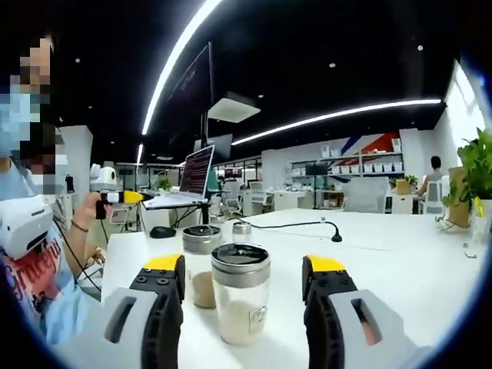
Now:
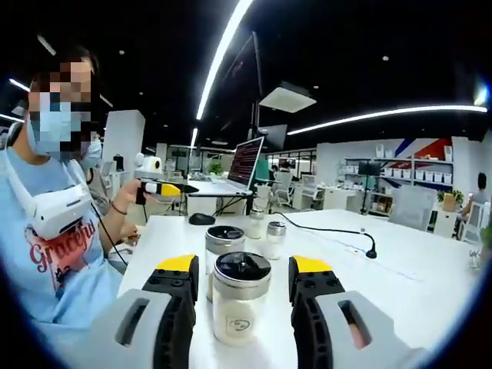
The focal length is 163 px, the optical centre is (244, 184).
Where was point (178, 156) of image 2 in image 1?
[125, 174]
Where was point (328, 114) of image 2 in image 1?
[272, 122]
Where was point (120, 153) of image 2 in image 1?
[69, 173]
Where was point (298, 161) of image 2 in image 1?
[244, 170]
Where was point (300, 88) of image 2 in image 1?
[245, 98]
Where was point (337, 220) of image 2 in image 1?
[296, 215]
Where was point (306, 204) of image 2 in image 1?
[257, 210]
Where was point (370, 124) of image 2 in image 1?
[315, 127]
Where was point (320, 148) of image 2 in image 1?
[265, 155]
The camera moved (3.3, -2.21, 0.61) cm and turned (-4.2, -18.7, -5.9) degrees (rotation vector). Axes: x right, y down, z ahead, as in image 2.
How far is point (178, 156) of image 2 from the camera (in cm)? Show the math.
Same point in image 1: (125, 174)
Lens distortion: too large to triangulate
Depth: about 499.2 cm
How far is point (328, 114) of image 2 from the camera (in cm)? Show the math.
Same point in image 1: (272, 122)
Lens distortion: too large to triangulate
Depth: about 359.8 cm
